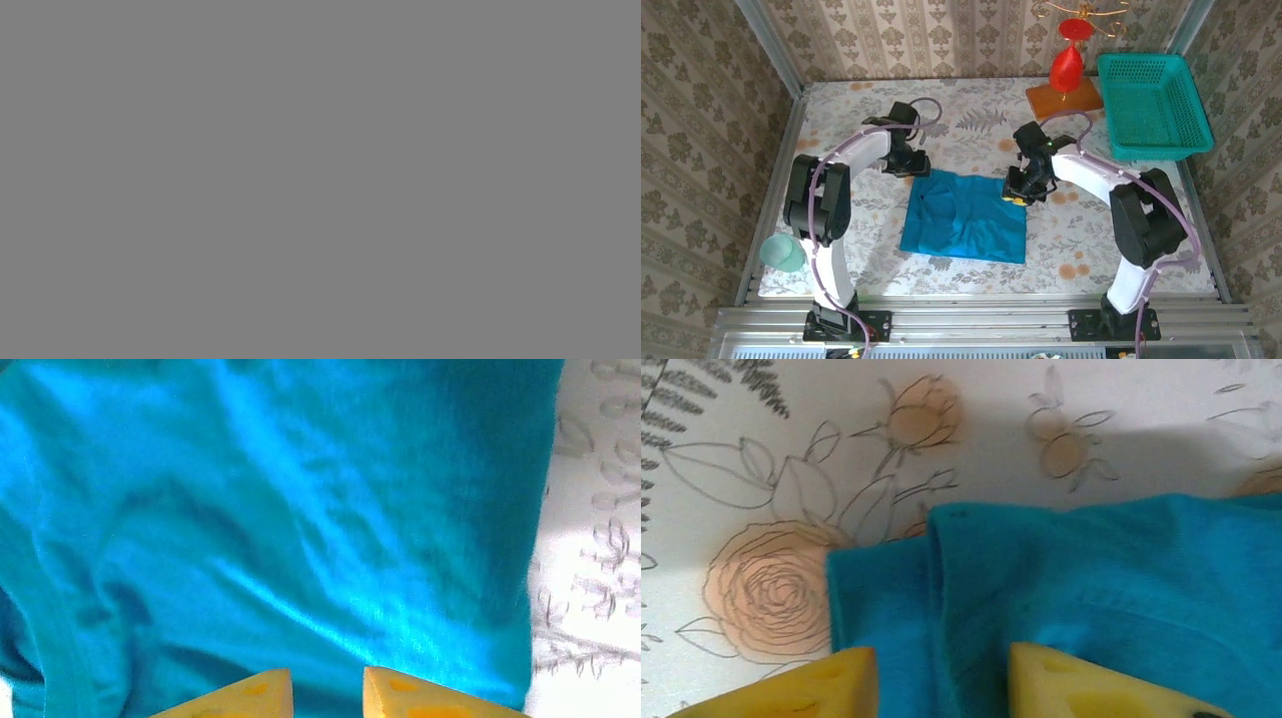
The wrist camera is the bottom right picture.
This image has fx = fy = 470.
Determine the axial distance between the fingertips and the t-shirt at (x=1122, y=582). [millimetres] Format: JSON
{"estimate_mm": 11}
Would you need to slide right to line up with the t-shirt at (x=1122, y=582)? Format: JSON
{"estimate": true}
